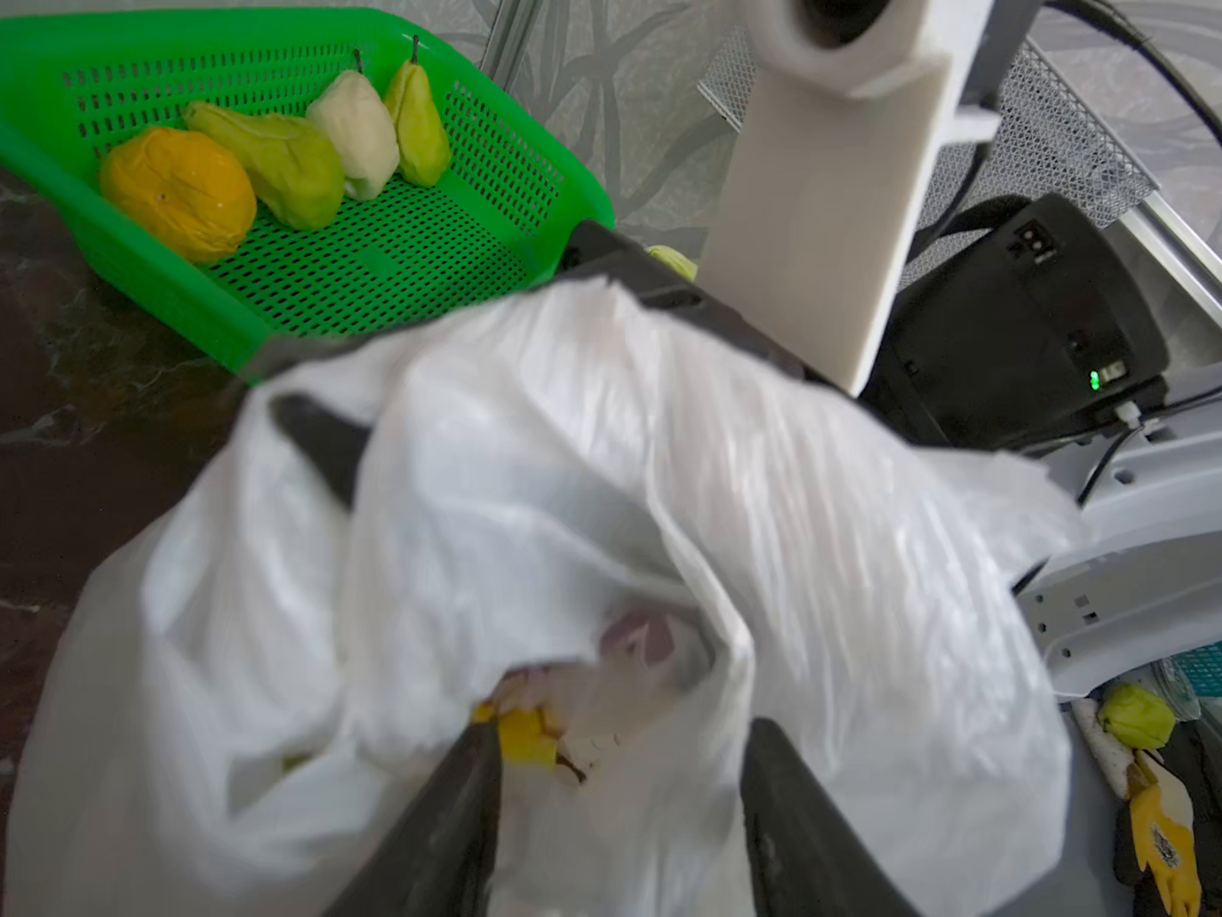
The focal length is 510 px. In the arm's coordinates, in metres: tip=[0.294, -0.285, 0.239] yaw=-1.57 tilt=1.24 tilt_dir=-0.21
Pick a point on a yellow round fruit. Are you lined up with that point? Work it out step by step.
Yellow round fruit: pixel (174, 179)
Where the gripper would land, going straight down: (376, 856)
Offset right in the picture ≈ -0.210 m
Offset up in the picture ≈ 0.282 m
Picture right, in the arm's axes = (cos(yaw), sin(yaw)) = (cos(-1.57), sin(-1.57)) = (0.001, -1.000)
Picture up, in the arm's axes = (-sin(yaw), cos(yaw)) = (1.000, 0.001)
Move = offset right × picture right + offset up × picture up = -0.210 × (0.001, -1.000) + 0.282 × (1.000, 0.001) = (0.282, 0.210) m
Goal = tip + move = (0.294, -0.285) + (0.282, 0.210) = (0.576, -0.075) m
Length of the move = √(0.282² + 0.210²) = 0.352 m
Lined up (within 0.02 m)? 0.352 ≥ 0.02, so no
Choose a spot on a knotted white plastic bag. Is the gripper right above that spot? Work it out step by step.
Knotted white plastic bag: pixel (556, 441)
Where the gripper would land, going straight down: (376, 856)
Offset right in the picture ≈ -0.034 m, after correcting for the viewing angle (in raw pixels, the point is right of the landing spot)
Offset up in the picture ≈ 0.025 m
Picture right, in the arm's axes = (cos(yaw), sin(yaw)) = (cos(-1.57), sin(-1.57)) = (0.001, -1.000)
Picture up, in the arm's axes = (-sin(yaw), cos(yaw)) = (1.000, 0.001)
Move = offset right × picture right + offset up × picture up = -0.034 × (0.001, -1.000) + 0.025 × (1.000, 0.001) = (0.025, 0.034) m
Goal = tip + move = (0.294, -0.285) + (0.025, 0.034) = (0.319, -0.251) m
Length of the move = √(0.025² + 0.034²) = 0.042 m
Lined up (within 0.02 m)? 0.042 ≥ 0.02, so no
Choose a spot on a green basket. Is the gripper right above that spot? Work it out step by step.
Green basket: pixel (52, 87)
Where the gripper would land, going straight down: (376, 856)
Offset right in the picture ≈ -0.262 m
Offset up in the picture ≈ 0.284 m
Picture right, in the arm's axes = (cos(yaw), sin(yaw)) = (cos(-1.57), sin(-1.57)) = (0.001, -1.000)
Picture up, in the arm's axes = (-sin(yaw), cos(yaw)) = (1.000, 0.001)
Move = offset right × picture right + offset up × picture up = -0.262 × (0.001, -1.000) + 0.284 × (1.000, 0.001) = (0.284, 0.262) m
Goal = tip + move = (0.294, -0.285) + (0.284, 0.262) = (0.578, -0.023) m
Length of the move = √(0.284² + 0.262²) = 0.386 m
Lined up (within 0.02 m)? 0.386 ≥ 0.02, so no
